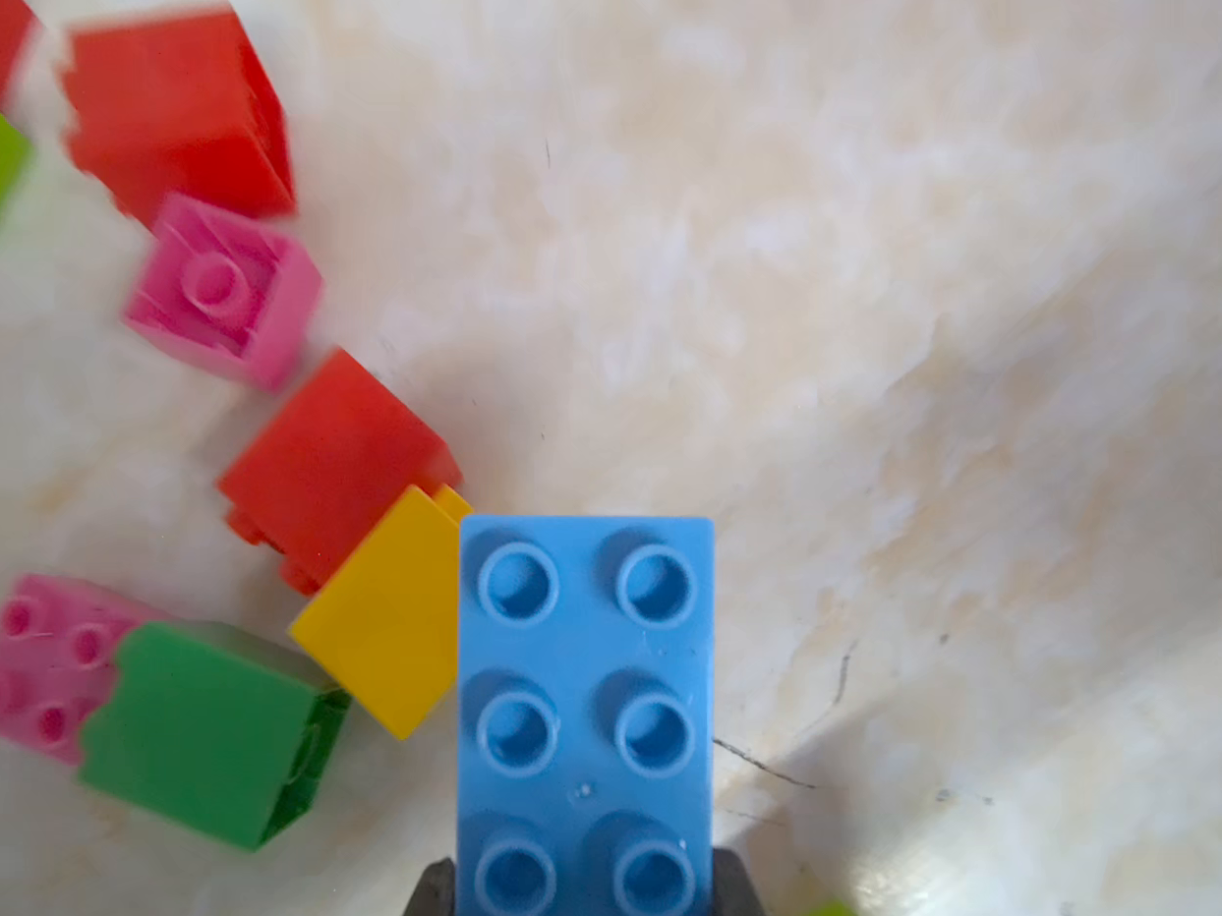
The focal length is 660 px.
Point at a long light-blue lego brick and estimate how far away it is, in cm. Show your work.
Location: (587, 597)
Opposite edges: (459, 791), (711, 793)
Size in pixels = sqrt((711 - 459)**2 + (793 - 791)**2) = 252 px
Real size ~ 3.1 cm
Depth = focal length * real size / size in pixels = 660 * 3.1 / 252 = 8.1 cm
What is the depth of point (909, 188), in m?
0.190
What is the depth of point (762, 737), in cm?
16.7
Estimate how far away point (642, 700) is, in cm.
7.8
